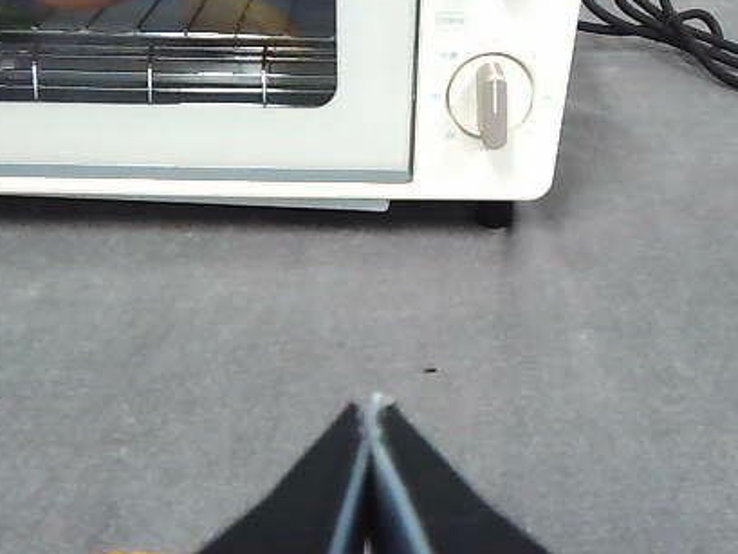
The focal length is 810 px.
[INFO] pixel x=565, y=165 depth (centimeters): 46.8
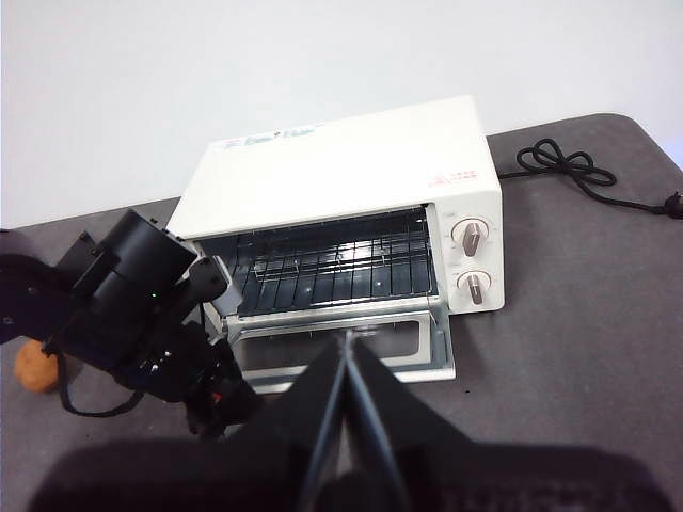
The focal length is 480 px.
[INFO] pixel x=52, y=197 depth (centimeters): 99.0
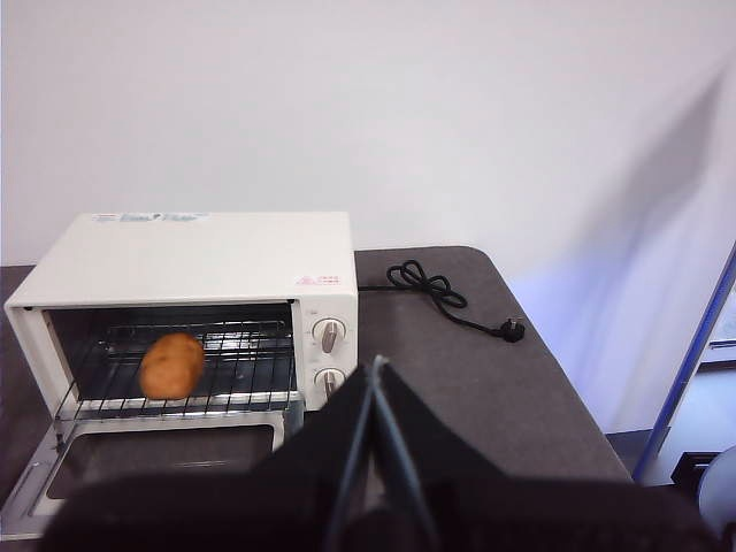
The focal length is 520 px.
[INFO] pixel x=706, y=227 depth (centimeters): 117.1
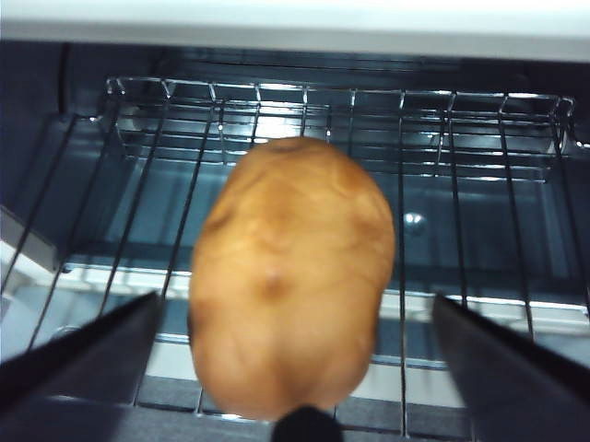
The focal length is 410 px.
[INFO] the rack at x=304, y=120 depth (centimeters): 26.8
